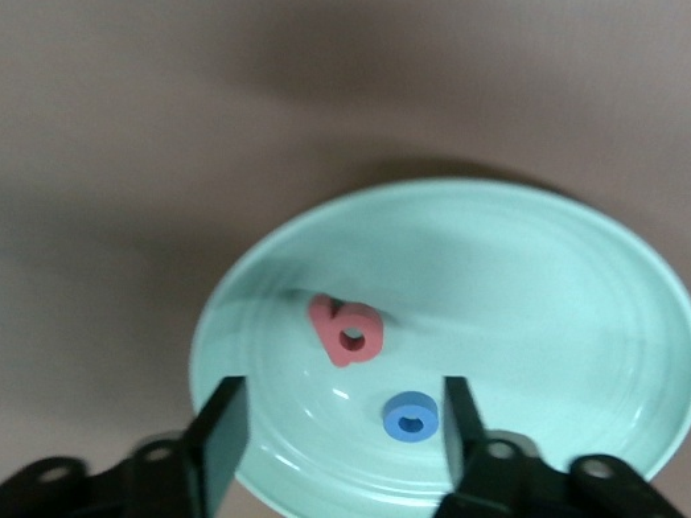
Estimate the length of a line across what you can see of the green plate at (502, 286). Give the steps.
Actual size ≈ 18.7 cm
Edges: (192, 388), (690, 300)
Size in the image = √((690 − 192)² + (388 − 300)²) = 506 px
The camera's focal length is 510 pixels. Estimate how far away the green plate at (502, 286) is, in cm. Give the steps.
Depth = focal length × actual size ÷ size in the image = 510 × 18.7 ÷ 506 = 18.8 cm
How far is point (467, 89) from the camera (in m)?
0.167
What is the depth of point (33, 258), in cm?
20.2
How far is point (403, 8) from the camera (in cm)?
15.7
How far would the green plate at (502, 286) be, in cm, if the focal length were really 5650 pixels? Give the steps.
Depth = focal length × actual size ÷ size in the image = 5650 × 18.7 ÷ 506 = 208.8 cm
